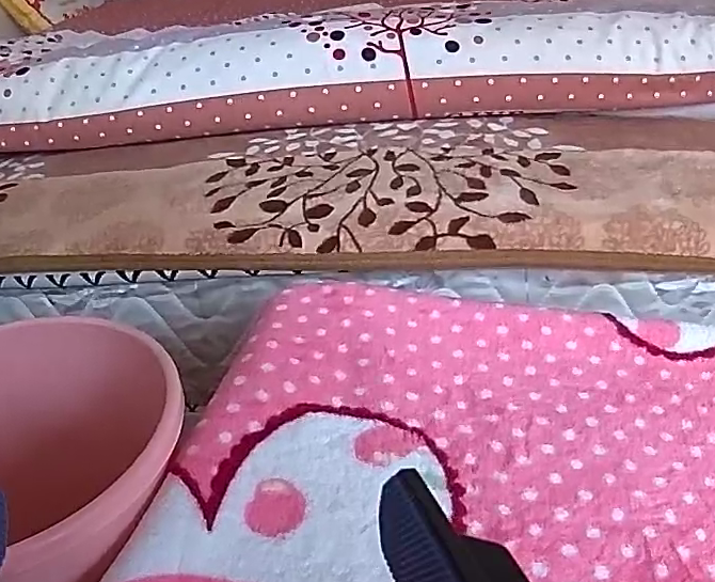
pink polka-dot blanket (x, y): 631,499
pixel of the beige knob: not in view
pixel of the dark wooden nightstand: not visible
